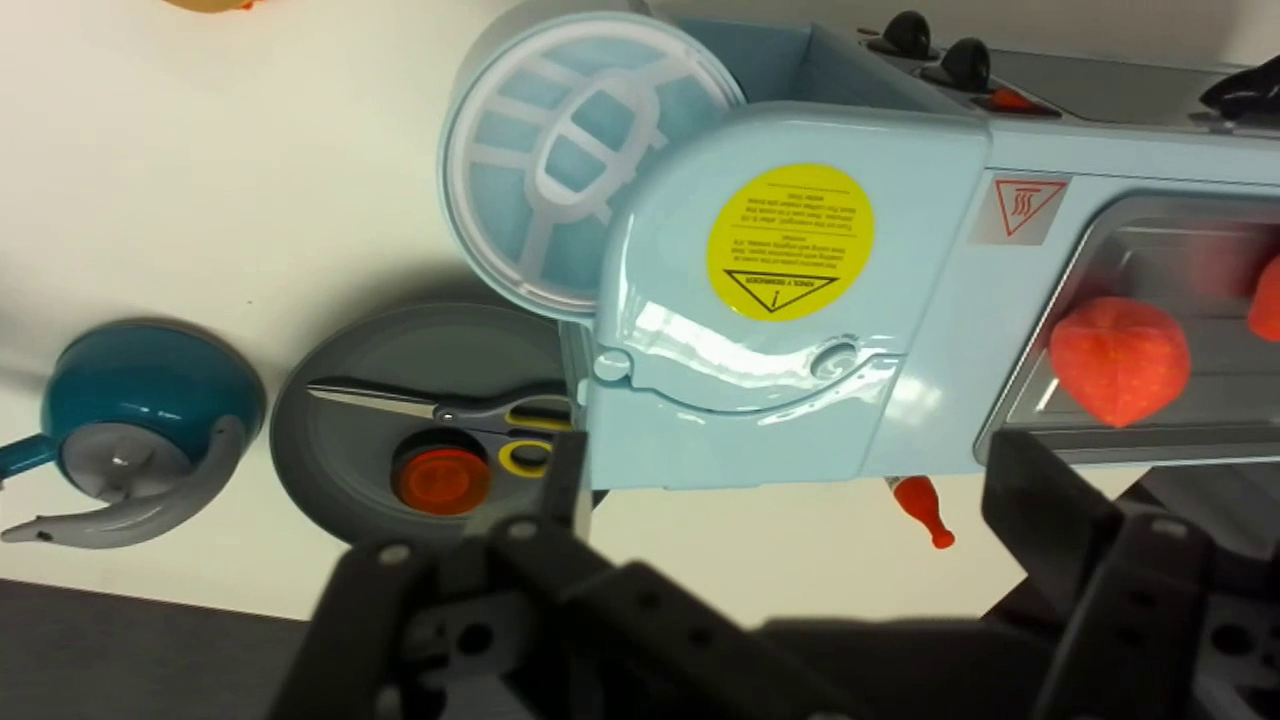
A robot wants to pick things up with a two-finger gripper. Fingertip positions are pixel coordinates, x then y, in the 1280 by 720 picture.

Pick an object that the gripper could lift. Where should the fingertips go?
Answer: [[1038, 400], [1170, 282]]

